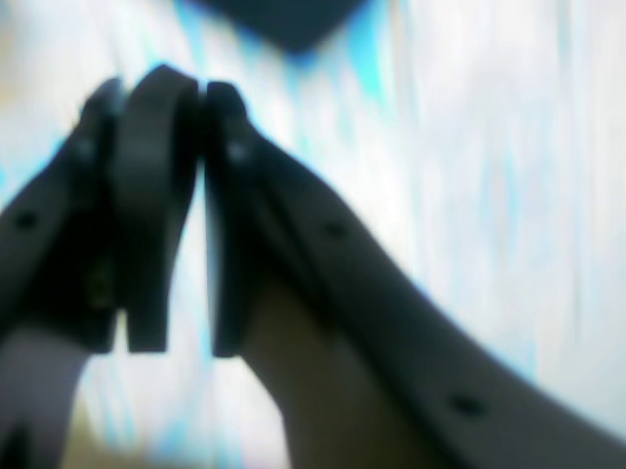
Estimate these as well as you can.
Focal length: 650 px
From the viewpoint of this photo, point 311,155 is 24.6 cm away.
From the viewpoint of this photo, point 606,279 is 34.7 cm away.
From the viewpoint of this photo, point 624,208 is 33.4 cm away.
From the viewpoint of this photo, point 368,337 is 6.9 cm away.
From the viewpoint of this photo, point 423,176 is 27.3 cm away.
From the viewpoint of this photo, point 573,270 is 33.4 cm away.
